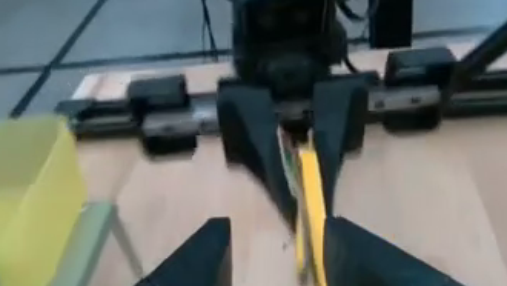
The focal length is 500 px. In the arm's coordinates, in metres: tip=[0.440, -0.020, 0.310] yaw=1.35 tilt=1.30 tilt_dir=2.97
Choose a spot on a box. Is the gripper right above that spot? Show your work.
Box: pixel (309, 226)
Where the gripper would land: below the picture
Error right in the picture ≈ 0.010 m
Error up in the picture ≈ 0.070 m
Picture right, in the arm's axes = (cos(yaw), sin(yaw)) = (cos(1.35), sin(1.35)) = (0.219, 0.976)
Picture up, in the arm's axes = (-sin(yaw), cos(yaw)) = (-0.976, 0.219)
Move = error right × picture right + error up × picture up = 0.010 × (0.219, 0.976) + 0.070 × (-0.976, 0.219) = (-0.066, 0.025) m
New position = tip + move = (0.440, -0.020) + (-0.066, 0.025) = (0.374, 0.005) m
Length of the move = √((-0.066)² + 0.025²) = 0.071 m
Lined up (within 0.02 m)? 0.071 ≥ 0.02, so no
